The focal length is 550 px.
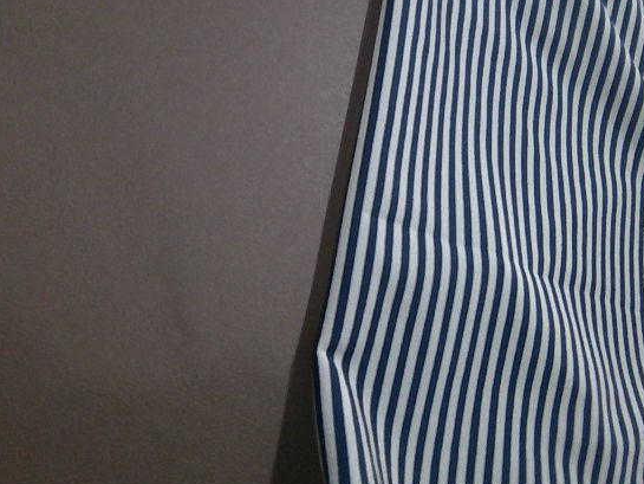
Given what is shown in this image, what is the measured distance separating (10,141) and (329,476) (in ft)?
0.415

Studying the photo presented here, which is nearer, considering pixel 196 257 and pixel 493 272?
pixel 196 257

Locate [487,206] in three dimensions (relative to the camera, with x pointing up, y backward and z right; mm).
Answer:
(14, -212, 65)

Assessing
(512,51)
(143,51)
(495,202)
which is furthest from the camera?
(512,51)

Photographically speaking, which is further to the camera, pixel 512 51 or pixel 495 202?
pixel 512 51

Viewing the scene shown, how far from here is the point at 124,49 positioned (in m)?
0.170

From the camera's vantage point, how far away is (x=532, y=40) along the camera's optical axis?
0.797ft

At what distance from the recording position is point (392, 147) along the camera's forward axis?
201 mm

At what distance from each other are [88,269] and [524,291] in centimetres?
15.1

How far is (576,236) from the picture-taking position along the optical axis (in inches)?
9.10

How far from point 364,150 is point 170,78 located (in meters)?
0.069

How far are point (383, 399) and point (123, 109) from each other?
12.1 centimetres

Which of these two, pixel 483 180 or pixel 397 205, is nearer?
pixel 397 205

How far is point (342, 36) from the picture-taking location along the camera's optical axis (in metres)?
0.204

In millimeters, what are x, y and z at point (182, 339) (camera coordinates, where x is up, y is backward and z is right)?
(-28, -158, -40)

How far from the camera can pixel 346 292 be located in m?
0.181

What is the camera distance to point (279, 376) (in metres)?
0.167

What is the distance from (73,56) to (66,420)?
103 mm

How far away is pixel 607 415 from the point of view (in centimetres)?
21.4

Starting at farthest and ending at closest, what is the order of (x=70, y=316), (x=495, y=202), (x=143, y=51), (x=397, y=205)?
(x=495, y=202) → (x=397, y=205) → (x=143, y=51) → (x=70, y=316)

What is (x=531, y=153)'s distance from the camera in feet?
0.756

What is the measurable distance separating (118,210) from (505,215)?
0.142 metres

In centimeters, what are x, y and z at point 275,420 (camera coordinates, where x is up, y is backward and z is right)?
(-5.3, -16.4, -1.4)
